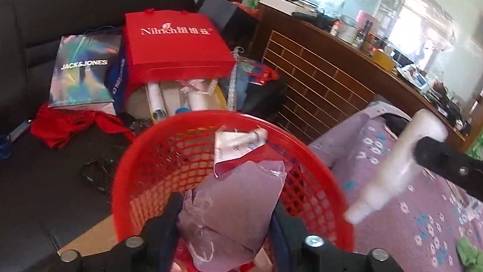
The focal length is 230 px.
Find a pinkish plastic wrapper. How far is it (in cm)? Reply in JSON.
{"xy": [225, 217], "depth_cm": 9.0}
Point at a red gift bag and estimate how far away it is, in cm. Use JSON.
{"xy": [167, 45], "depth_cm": 66.4}
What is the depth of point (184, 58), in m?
0.659
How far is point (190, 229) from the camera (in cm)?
9.0
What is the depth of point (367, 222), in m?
0.221
